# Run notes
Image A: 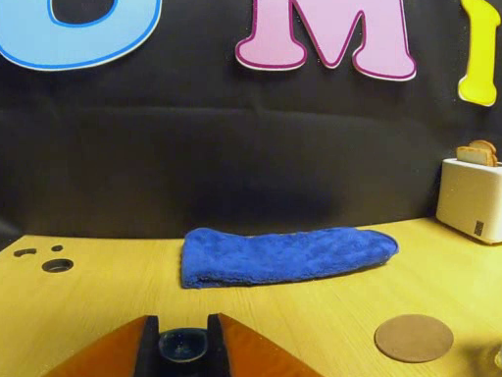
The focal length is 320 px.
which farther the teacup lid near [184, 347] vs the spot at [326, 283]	spot at [326, 283]
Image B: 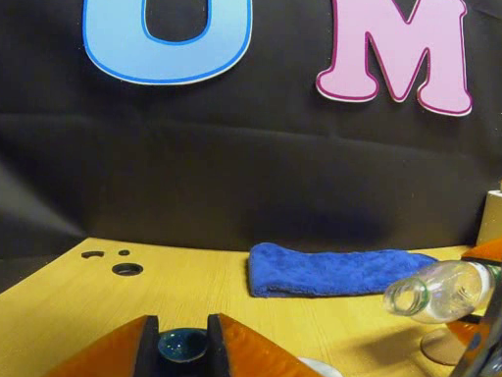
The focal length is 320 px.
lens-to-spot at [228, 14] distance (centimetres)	42.2
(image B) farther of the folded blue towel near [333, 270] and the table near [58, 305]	folded blue towel
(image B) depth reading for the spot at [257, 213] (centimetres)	55.9
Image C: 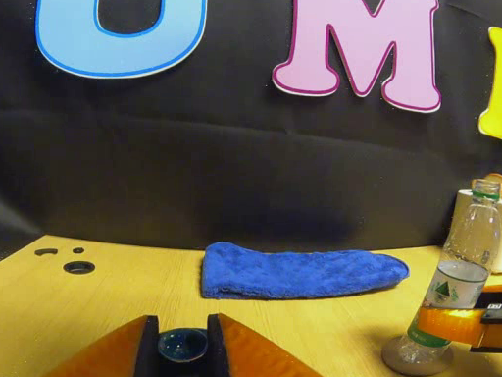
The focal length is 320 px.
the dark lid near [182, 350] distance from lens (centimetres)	12.0
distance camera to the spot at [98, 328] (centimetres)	29.3
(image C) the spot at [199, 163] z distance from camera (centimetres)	49.2
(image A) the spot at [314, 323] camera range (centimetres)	32.0
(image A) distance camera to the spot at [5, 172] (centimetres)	41.3
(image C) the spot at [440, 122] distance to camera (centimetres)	52.4
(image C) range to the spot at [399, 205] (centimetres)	58.2
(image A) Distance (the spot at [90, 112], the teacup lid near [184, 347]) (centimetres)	41.4
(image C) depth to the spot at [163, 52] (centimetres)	40.7
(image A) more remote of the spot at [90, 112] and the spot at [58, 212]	spot at [58, 212]
